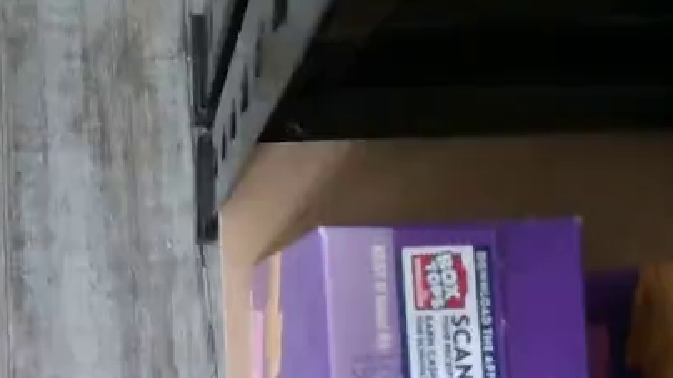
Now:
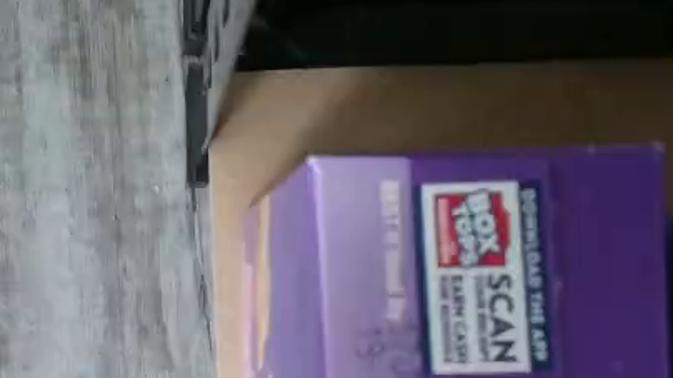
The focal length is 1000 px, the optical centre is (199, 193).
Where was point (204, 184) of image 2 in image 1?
[212, 240]
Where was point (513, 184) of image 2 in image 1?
[470, 247]
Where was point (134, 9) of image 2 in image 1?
[147, 84]
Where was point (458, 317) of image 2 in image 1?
[430, 347]
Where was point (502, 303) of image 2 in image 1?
[462, 337]
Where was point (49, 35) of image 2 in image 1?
[72, 108]
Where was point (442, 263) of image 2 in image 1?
[418, 307]
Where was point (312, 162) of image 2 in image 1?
[320, 231]
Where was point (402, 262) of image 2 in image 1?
[388, 306]
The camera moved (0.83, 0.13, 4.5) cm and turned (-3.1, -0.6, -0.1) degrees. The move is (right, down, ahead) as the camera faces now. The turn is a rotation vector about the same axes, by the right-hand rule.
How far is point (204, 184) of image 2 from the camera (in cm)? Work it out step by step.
Same point in image 1: (212, 240)
Lens distortion: small
Corrected for the turn = (212, 240) rotated by (3.1, 0.6, 0.1) degrees = (222, 186)
Parallax in x = 222 - 204 = 18 px
Pixels from centre = 222 - 199 = 23 px
Depth = (focal length · move right - pixels from centre · move ahead) / parallax = (1000 · 0.83 - 23 · 4.5) / 18 = (830 - 103.5) / 18 = 726.5 / 18 = 40.4 cm
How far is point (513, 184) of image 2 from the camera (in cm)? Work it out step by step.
Same point in image 1: (470, 247)
Lens distortion: small
Corrected for the turn = (470, 247) rotated by (3.1, 0.6, 0.1) degrees = (481, 193)
Parallax in x = 481 - 513 = -32 px
Pixels from centre = 481 - 199 = 282 px
Depth = (focal length · move right - pixels from centre · move ahead) / parallax = (1000 · 0.83 - 282 · 4.5) / (-32) = (830 - 1269) / (-32) = -439 / (-32) = 13.7 cm
